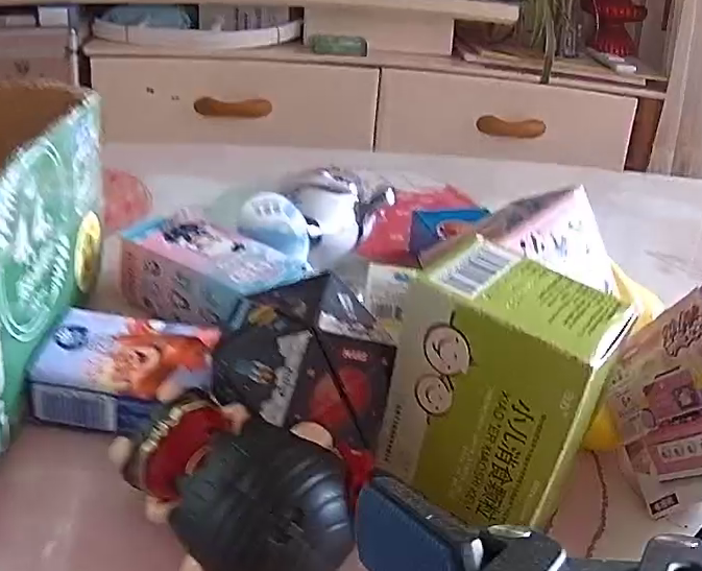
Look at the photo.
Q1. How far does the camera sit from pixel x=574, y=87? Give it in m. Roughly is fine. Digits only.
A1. 1.3

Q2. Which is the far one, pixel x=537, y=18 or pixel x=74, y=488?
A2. pixel x=537, y=18

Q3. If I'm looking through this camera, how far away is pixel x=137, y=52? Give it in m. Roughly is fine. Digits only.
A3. 1.3

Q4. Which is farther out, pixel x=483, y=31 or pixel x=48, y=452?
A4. pixel x=483, y=31

